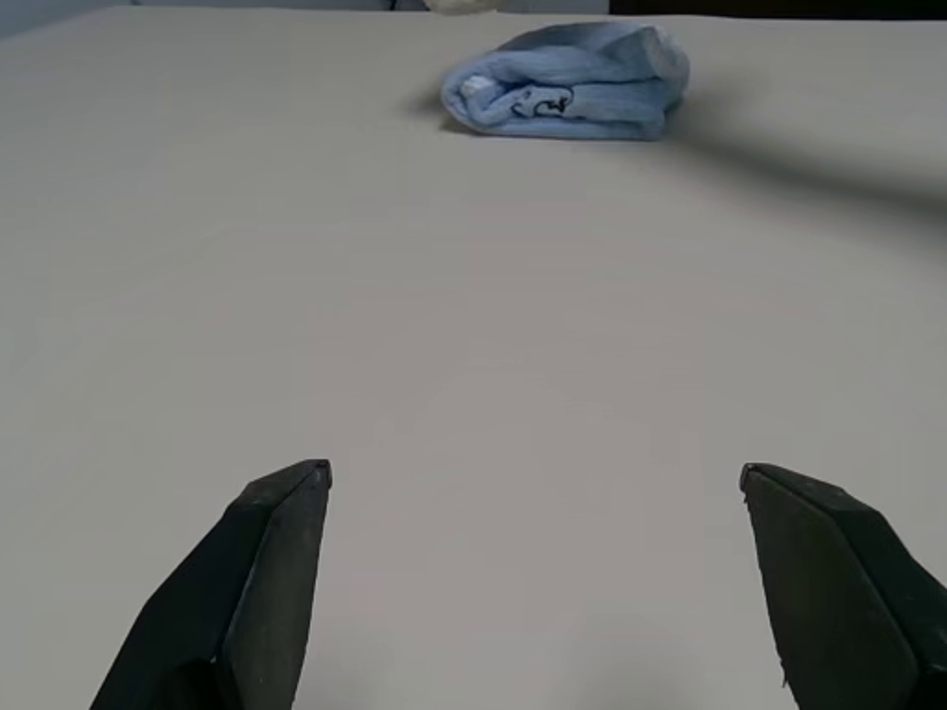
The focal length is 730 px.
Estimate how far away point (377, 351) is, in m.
0.316
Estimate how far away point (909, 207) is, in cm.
37.9
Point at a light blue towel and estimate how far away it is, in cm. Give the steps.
Position in the image: (563, 80)
Opposite edges: (445, 81), (687, 81)
Apparent size = 687 - 445 = 242 px
Real size ≈ 16.3 cm
Distance from the camera = focal length · real size / apparent size = 730 · 16.3 / 242 = 49.2 cm
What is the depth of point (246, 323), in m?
0.344
